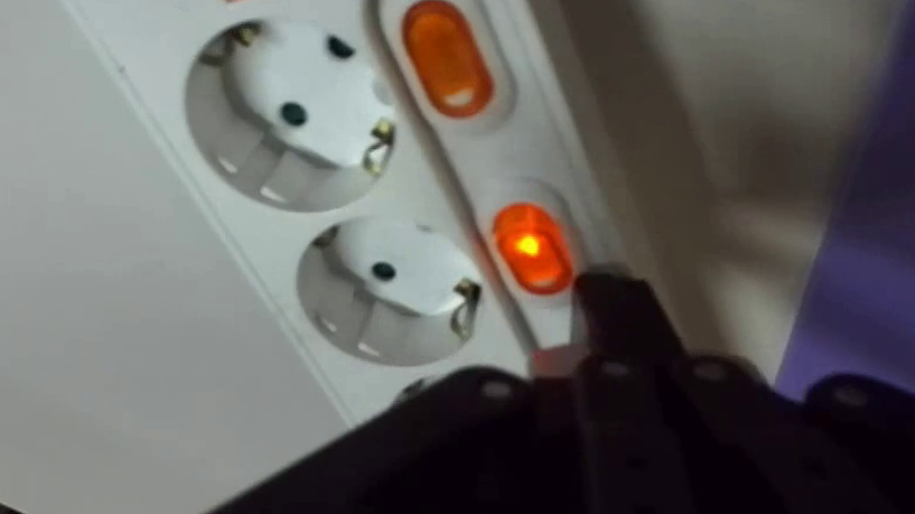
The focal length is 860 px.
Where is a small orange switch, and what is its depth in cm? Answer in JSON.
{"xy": [534, 248], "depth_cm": 16.9}
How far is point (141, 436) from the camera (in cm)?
27.4
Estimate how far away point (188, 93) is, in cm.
16.0
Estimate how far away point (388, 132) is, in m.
0.169
